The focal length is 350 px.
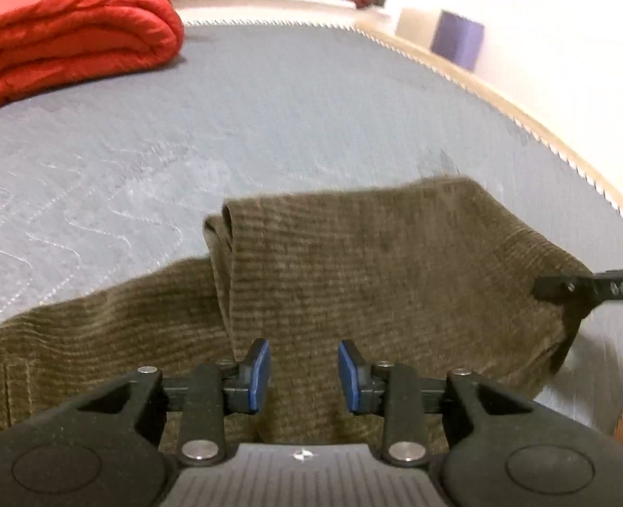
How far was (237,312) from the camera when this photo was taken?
0.214m

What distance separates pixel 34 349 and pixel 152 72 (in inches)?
27.82

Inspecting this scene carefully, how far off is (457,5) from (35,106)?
165.0cm

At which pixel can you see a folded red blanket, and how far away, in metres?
(55, 36), 0.469 metres

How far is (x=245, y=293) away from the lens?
0.220m

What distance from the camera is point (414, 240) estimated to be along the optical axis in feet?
0.963

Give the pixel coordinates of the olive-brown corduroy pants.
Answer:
(362, 277)

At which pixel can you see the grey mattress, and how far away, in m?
(173,126), 0.490 m

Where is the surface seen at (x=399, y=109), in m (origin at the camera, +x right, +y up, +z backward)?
(0.190, 0.308, -0.682)

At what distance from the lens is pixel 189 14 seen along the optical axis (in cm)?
101.5

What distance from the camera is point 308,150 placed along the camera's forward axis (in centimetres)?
49.2

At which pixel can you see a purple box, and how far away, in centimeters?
[457,39], 112.0 centimeters

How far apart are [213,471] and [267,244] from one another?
17.9cm

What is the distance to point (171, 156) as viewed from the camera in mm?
432

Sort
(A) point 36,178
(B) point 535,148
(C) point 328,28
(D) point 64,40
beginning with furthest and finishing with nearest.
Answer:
(C) point 328,28
(B) point 535,148
(D) point 64,40
(A) point 36,178

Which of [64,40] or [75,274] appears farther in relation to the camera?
[64,40]

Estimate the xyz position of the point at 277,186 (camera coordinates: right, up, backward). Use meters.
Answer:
(-0.042, 0.083, -0.419)

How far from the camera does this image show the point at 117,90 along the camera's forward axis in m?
0.572

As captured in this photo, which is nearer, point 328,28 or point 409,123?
point 409,123

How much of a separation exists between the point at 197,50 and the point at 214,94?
35.2cm

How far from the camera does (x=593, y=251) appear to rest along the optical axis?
467 mm
